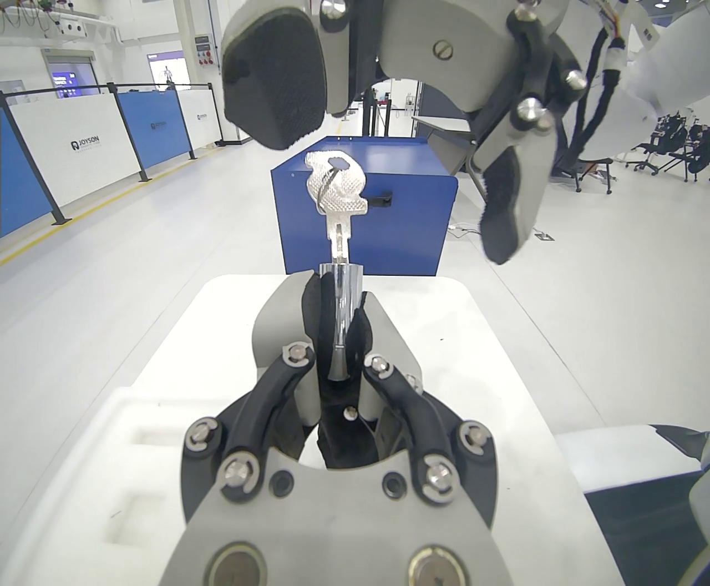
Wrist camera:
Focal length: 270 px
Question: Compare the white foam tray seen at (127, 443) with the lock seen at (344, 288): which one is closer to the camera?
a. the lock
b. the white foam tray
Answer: a

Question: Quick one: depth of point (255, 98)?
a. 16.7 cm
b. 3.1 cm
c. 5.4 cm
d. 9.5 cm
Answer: d

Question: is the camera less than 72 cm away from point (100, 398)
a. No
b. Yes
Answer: a

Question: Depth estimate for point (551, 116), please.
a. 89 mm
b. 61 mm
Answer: a

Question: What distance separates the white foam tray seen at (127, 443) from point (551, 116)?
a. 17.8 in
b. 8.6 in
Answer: a

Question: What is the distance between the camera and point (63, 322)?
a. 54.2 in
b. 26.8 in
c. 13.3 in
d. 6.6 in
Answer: a

